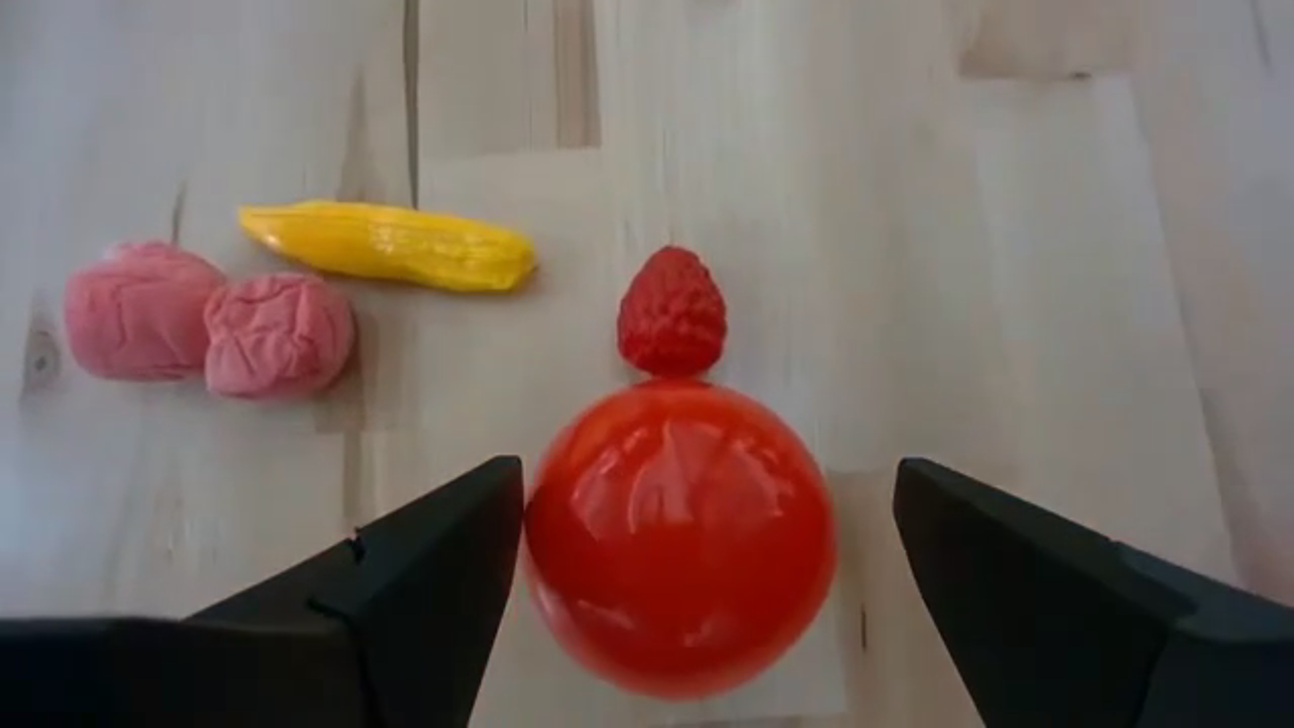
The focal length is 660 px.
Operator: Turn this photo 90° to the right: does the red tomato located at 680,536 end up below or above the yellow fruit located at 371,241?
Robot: Below
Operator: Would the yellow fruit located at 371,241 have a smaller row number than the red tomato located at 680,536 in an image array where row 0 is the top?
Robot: Yes
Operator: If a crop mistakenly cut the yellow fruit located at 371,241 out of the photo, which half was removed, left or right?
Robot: Left
